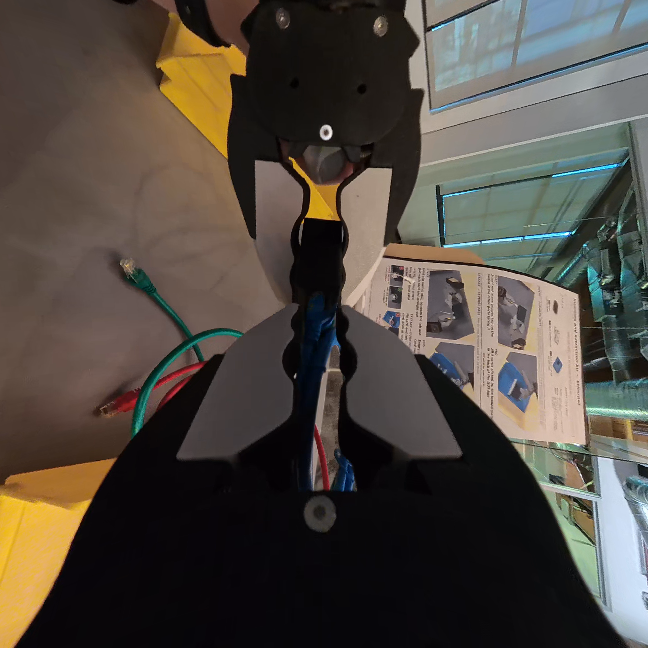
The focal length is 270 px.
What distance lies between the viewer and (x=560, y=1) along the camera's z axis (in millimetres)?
2026

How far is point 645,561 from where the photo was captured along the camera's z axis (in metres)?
2.58

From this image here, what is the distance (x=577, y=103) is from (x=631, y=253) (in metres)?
1.60

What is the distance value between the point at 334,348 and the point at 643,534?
366.9 centimetres

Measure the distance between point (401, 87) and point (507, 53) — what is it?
11.564 ft

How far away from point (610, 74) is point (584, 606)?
4.02 meters

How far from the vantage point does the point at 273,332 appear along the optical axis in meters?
0.11

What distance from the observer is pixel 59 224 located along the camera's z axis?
0.724ft

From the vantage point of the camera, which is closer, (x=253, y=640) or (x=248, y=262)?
(x=253, y=640)

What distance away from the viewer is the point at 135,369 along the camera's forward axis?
0.28 m

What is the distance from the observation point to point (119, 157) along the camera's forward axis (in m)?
0.26

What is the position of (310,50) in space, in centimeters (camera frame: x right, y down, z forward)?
(-0.6, -11.6, 11.5)

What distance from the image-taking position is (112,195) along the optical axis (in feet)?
0.83

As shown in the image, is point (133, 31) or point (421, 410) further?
point (133, 31)

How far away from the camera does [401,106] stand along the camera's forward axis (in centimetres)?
12.4

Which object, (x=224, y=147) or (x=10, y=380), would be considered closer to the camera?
(x=10, y=380)

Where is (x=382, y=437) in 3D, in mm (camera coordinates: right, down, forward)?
(15, 28, 68)
